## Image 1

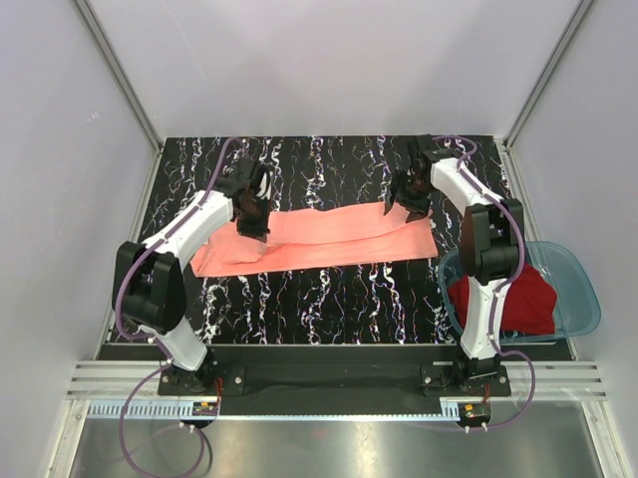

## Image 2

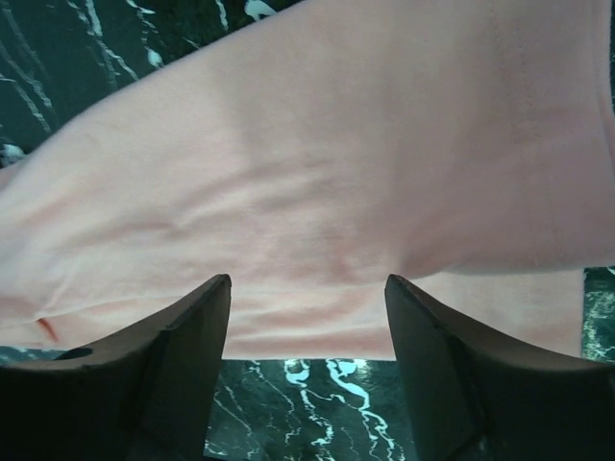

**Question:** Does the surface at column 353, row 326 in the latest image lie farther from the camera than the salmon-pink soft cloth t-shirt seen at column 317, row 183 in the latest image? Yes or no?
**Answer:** Yes.

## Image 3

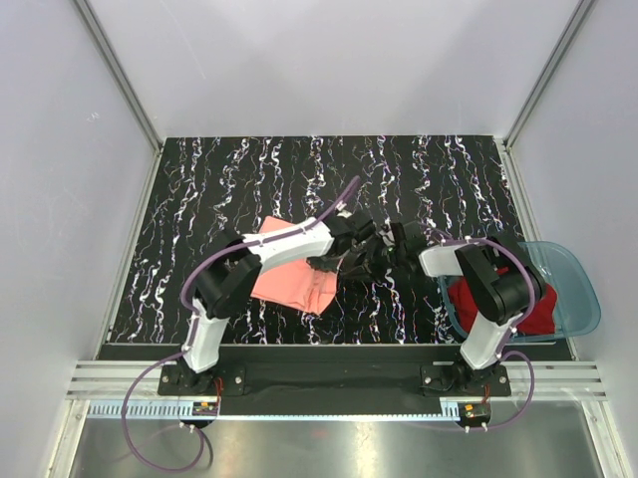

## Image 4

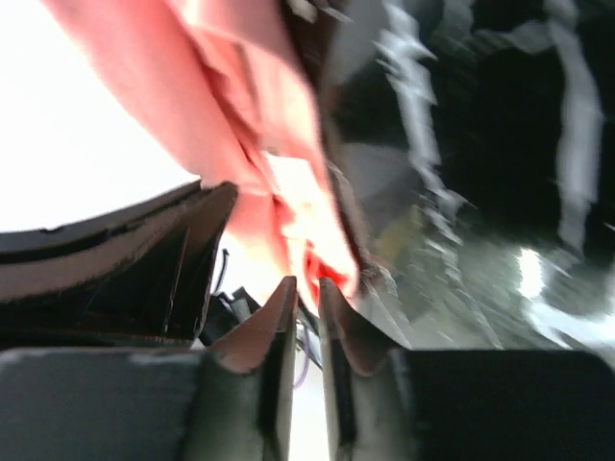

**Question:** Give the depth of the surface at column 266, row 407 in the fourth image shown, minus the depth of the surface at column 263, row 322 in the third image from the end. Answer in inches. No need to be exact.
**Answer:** -8in.

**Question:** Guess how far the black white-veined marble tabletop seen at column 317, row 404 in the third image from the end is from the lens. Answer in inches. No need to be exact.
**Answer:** 12in.

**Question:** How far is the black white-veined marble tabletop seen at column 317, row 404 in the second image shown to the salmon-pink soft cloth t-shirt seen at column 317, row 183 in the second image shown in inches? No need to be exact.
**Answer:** 9in.

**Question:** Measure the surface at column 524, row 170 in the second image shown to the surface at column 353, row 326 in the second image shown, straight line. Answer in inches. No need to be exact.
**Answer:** 5in.

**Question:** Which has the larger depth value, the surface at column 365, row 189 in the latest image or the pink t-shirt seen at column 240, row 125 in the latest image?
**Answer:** The pink t-shirt seen at column 240, row 125 in the latest image.

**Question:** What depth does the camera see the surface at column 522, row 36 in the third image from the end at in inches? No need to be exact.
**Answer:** 5in.

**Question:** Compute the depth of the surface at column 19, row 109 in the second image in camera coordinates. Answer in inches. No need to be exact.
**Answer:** 8in.

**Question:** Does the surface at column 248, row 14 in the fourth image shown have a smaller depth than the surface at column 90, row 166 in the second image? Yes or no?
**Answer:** Yes.

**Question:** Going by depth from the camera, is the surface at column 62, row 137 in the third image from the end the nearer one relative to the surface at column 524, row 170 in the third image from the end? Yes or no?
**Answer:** No.

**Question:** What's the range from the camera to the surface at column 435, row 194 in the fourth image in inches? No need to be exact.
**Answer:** 4in.

